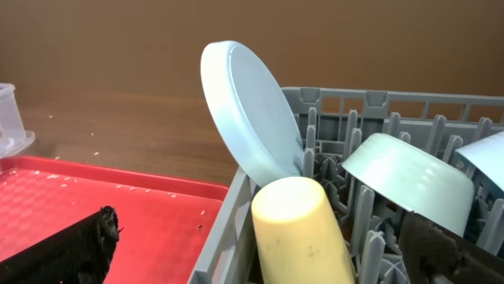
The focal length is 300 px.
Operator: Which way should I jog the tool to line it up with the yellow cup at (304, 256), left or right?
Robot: Right
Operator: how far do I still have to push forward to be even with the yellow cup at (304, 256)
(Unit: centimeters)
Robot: 7.6 cm
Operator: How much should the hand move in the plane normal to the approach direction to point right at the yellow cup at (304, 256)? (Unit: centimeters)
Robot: Right 3.2 cm, down 10.3 cm
